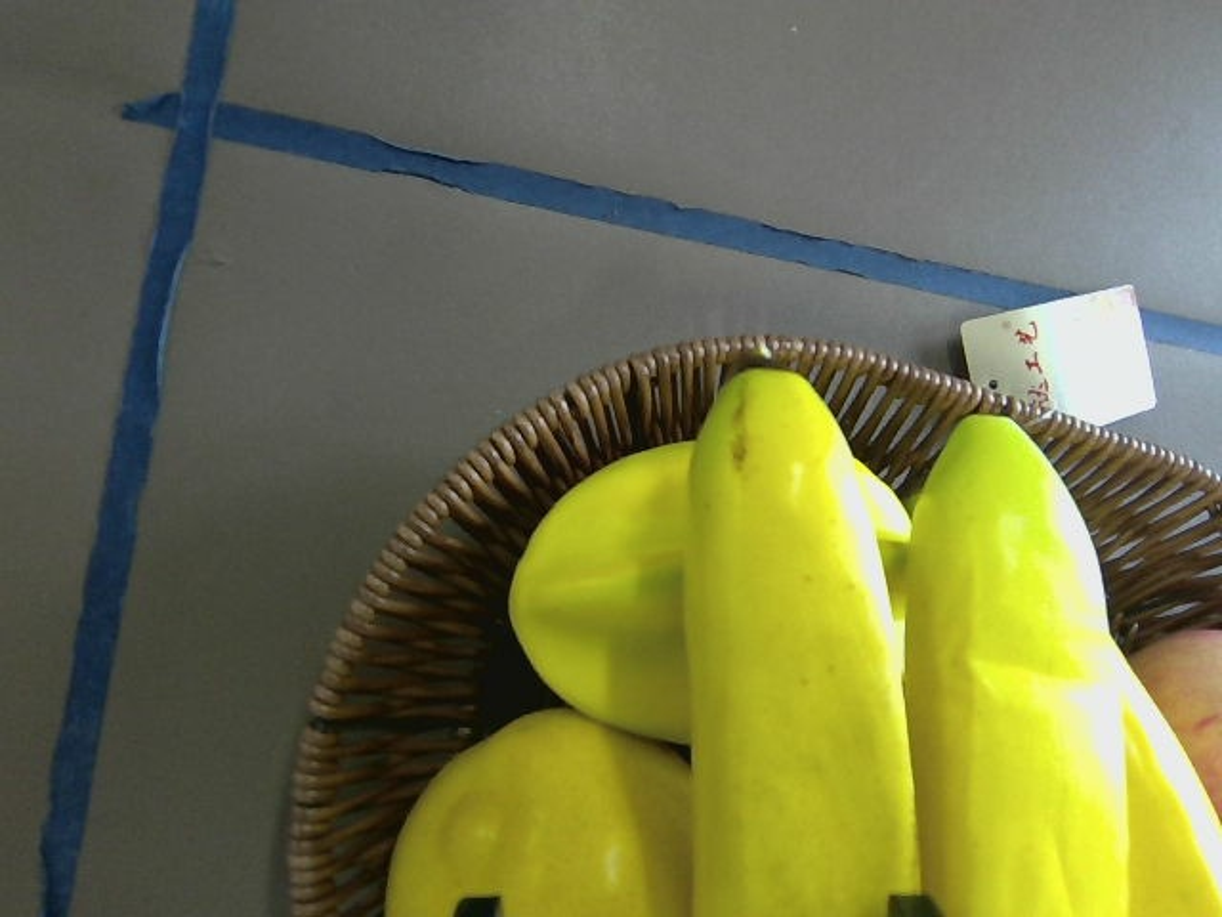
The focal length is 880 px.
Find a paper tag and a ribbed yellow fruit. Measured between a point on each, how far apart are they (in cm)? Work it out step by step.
Paper tag: pixel (1060, 356), depth ≈ 27.9 cm
Ribbed yellow fruit: pixel (594, 612), depth ≈ 18.9 cm
Offset in the image plane ≈ 15.9 cm
Depth offset = 27.9 - 18.9 = 9.0 cm
Distance = √(offset in the image plane² + depth offset²) = √(15.9² + 9.0²) = 18.3 cm
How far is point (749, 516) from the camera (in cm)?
16.0
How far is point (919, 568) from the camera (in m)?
0.187
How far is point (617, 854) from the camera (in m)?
0.178
